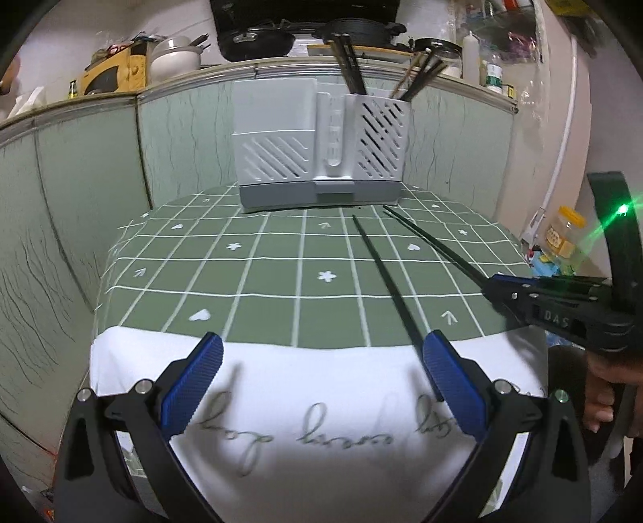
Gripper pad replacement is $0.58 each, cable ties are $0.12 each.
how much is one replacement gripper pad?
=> $0.58
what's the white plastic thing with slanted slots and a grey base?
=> a utensil holder
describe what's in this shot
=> A black gripper with blue pads faces a table with a green and white cloth, loose dark chopsticks and a white utensil caddy, with a hand holding another black device at the right.
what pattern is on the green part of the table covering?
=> white grid lines
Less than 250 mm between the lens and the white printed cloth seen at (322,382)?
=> Yep.
